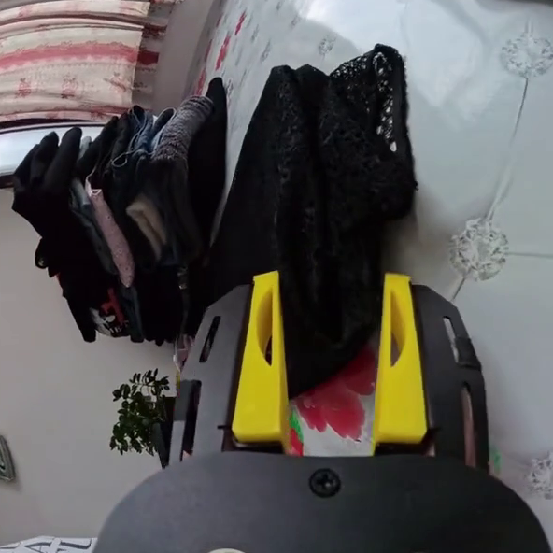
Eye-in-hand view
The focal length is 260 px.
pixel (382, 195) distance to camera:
141 millimeters
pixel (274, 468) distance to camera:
47 millimeters
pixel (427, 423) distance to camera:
55 millimeters
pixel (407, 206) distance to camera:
148 millimeters
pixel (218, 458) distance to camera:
51 millimeters
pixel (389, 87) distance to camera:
155 millimeters
